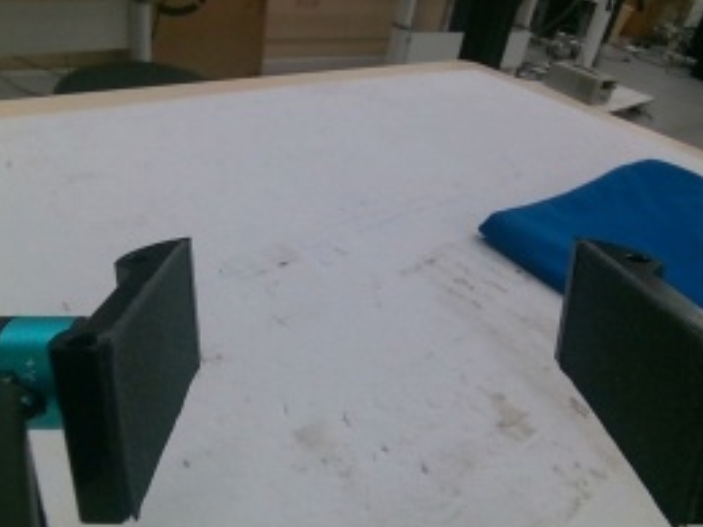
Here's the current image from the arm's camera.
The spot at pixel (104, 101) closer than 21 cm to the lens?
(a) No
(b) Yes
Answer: (a)
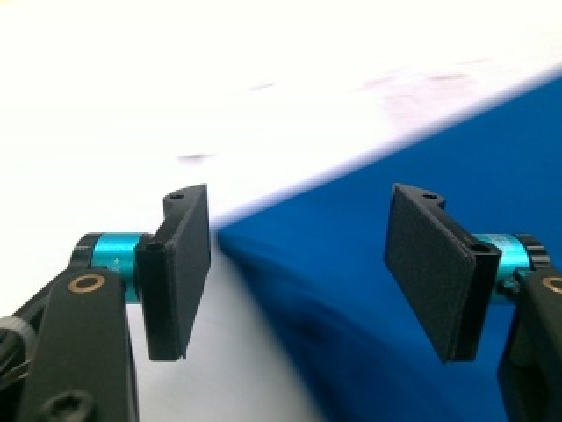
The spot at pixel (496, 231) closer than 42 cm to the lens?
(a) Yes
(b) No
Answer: (a)
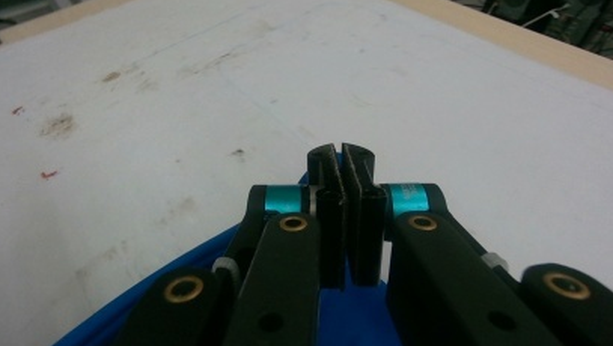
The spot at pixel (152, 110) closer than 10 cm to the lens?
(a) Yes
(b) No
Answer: (b)
